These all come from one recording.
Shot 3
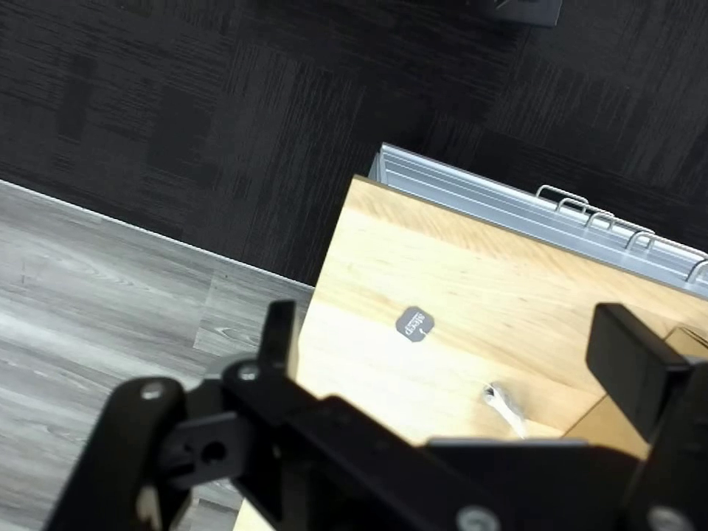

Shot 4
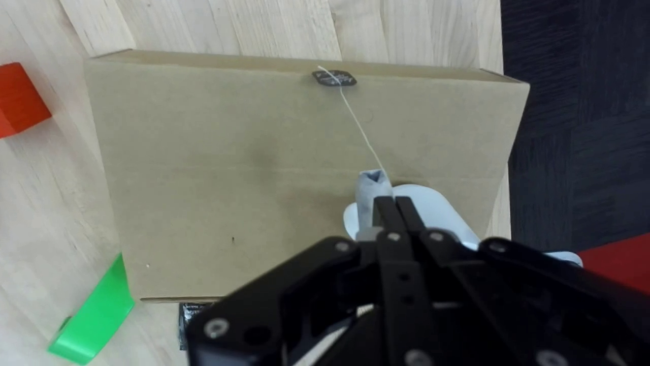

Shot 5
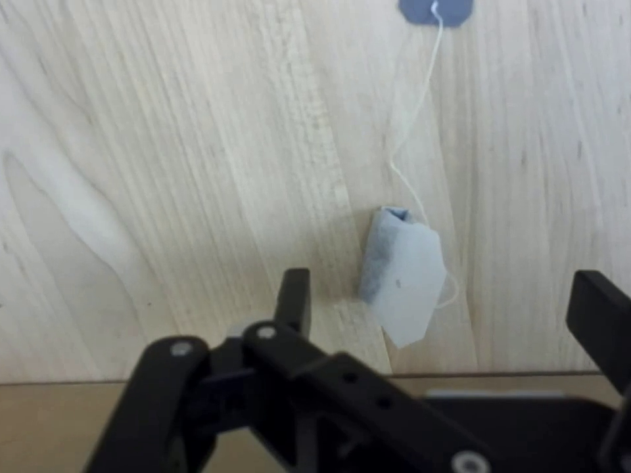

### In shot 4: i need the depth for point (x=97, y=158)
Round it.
Roughly 0.4 metres

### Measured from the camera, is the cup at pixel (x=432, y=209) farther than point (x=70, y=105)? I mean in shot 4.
No

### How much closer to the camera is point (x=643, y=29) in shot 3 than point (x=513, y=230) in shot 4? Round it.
0.4 metres

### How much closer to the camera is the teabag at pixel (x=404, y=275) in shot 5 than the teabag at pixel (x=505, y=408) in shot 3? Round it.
0.3 metres

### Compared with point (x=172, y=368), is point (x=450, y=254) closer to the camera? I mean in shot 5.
No

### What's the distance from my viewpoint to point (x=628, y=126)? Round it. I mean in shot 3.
Roughly 1.3 metres

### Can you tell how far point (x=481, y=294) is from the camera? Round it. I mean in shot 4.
Roughly 0.1 metres

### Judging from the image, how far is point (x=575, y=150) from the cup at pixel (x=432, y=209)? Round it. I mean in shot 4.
Roughly 1.5 metres

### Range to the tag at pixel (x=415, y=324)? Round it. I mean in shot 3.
Roughly 0.5 metres

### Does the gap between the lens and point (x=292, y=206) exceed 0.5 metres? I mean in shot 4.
No

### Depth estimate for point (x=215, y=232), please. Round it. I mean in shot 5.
Roughly 0.2 metres

